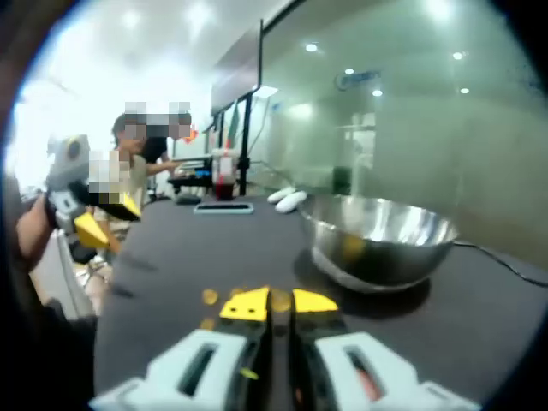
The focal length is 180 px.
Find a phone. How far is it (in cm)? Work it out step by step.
Pixel: (219, 207)
Edges: (194, 208), (253, 208)
Apparent size = 253 - 194 = 59 px
Real size ~ 17.7 cm
Depth = focal length * real size / apparent size = 180 * 17.7 / 59 = 54.0 cm
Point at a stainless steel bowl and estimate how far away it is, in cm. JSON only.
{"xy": [375, 244], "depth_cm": 11.4}
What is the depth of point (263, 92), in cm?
120.7
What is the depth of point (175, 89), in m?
2.07
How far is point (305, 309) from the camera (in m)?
0.08
